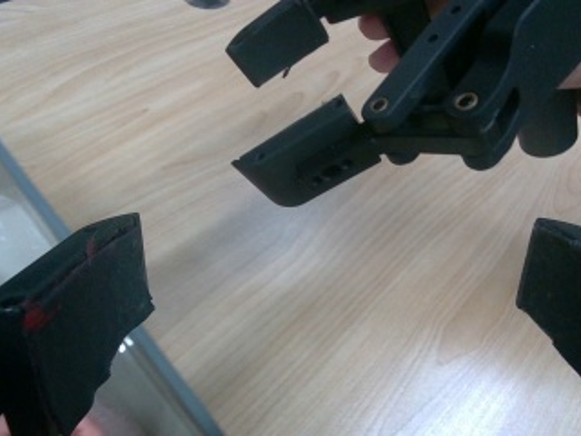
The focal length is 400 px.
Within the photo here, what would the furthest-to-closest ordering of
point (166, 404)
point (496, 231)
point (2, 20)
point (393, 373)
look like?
point (2, 20)
point (496, 231)
point (393, 373)
point (166, 404)

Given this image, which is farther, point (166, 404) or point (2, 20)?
point (2, 20)

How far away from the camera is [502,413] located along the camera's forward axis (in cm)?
22.9

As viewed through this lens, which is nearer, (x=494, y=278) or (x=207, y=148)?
(x=494, y=278)

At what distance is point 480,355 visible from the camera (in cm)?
24.6

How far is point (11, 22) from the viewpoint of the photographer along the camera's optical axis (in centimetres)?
35.4

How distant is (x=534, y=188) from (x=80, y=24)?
16.94 inches

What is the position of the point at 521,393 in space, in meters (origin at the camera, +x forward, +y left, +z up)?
(0.237, -0.141, -0.107)

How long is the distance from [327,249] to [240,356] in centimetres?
9.1

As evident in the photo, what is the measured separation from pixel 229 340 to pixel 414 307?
12.1cm

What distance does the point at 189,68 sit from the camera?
1.155 ft

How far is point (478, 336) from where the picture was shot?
0.25 m

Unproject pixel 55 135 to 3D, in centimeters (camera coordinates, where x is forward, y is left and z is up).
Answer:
(29.5, 17.5, 6.2)

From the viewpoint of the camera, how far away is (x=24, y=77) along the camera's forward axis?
12.69 inches

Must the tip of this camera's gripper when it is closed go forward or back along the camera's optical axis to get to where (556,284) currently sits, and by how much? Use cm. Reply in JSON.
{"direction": "back", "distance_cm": 3.5}

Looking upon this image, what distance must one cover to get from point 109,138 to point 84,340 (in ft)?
0.87

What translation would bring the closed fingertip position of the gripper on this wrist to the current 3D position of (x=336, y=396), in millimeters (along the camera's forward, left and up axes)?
(110, -15, -94)

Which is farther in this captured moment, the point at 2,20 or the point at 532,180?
the point at 2,20

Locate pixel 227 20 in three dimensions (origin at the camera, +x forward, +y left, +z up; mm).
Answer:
(395, 63, 198)

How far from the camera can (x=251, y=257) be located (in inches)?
10.33

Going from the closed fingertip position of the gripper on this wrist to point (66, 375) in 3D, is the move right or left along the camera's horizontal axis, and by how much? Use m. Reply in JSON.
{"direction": "left", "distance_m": 0.047}

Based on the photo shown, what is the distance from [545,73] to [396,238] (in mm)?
187

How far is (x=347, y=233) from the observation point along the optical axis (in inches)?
11.07

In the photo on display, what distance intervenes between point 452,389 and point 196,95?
0.953 feet

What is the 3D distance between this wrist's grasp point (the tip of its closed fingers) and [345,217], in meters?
0.18

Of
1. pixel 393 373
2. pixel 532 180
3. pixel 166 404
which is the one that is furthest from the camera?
pixel 532 180

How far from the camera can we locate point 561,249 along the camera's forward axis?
7.6cm
